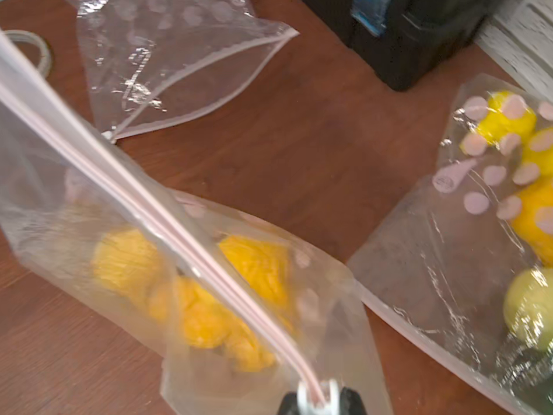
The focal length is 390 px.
ok so point column 289, row 154 and point column 424, row 405, which one is further away from the camera in this shot Point column 289, row 154.
Next, the distance between point column 440, row 403 and point column 424, row 405. Around 16 mm.
Depth of point column 443, row 31 from the viewer? 397 mm.
How far back from the lens is point column 336, row 222? Its depth is about 421 mm.
What's the distance to point column 440, row 403 from the camera position? I'd say 354 mm.
